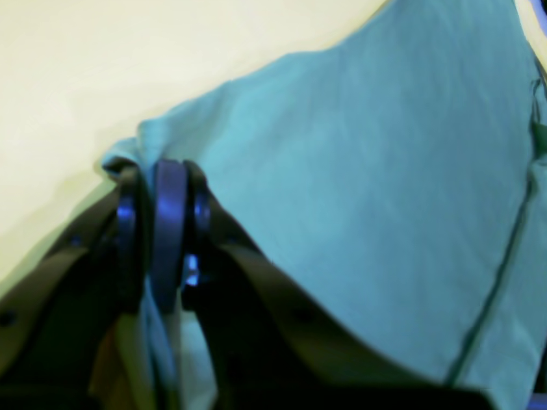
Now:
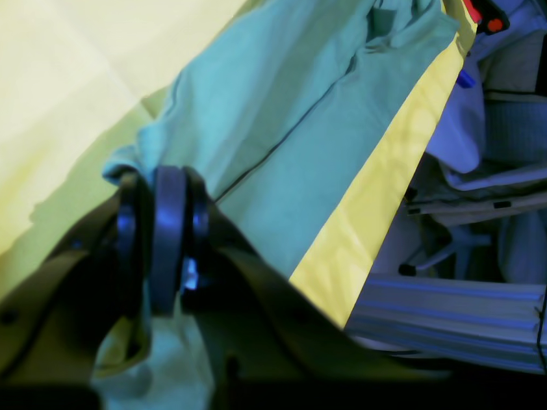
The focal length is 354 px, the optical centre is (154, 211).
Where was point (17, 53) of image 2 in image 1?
out of view
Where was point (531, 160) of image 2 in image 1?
out of view
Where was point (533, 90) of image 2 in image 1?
out of view
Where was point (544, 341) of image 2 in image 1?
out of view
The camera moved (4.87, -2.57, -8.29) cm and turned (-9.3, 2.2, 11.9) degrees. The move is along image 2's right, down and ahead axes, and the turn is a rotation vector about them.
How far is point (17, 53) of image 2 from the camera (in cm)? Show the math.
Match in image 1: out of view, so can't triangulate
Depth ≈ 20.1 cm
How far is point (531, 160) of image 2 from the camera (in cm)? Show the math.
Match in image 1: out of view, so can't triangulate
Depth ≈ 99.1 cm
